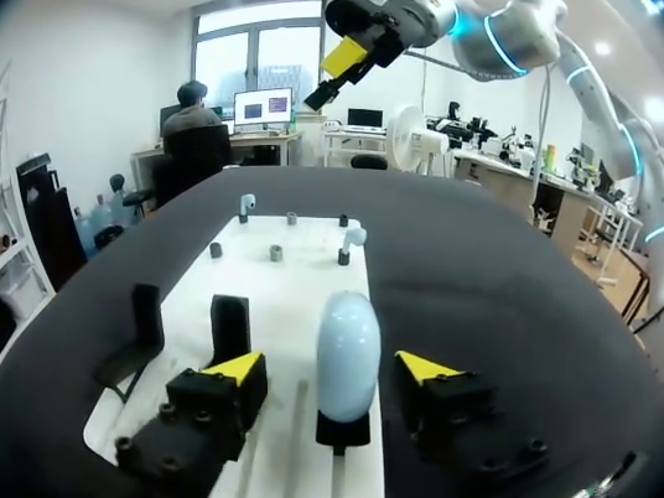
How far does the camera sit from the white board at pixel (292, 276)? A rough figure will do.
I'd estimate 21 centimetres.
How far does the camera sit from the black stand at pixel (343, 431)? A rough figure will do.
I'd estimate 8 centimetres.
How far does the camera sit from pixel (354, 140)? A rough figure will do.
I'd estimate 212 centimetres.
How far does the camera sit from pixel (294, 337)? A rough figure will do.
I'd estimate 15 centimetres.
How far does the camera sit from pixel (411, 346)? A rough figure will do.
I'd estimate 15 centimetres.
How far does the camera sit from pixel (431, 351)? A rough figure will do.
I'd estimate 15 centimetres.
